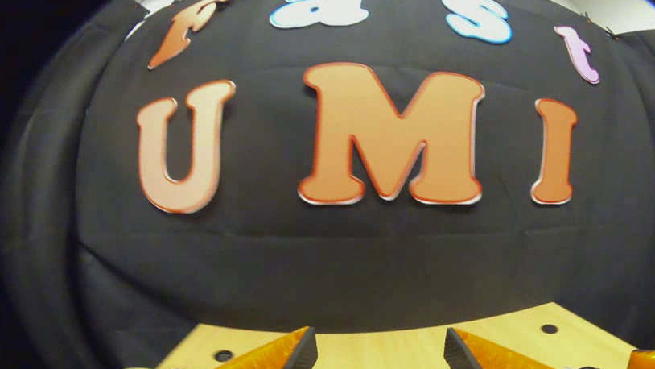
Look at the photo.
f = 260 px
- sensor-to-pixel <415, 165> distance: 47 cm.
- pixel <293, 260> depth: 52 cm.
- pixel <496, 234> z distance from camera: 48 cm.
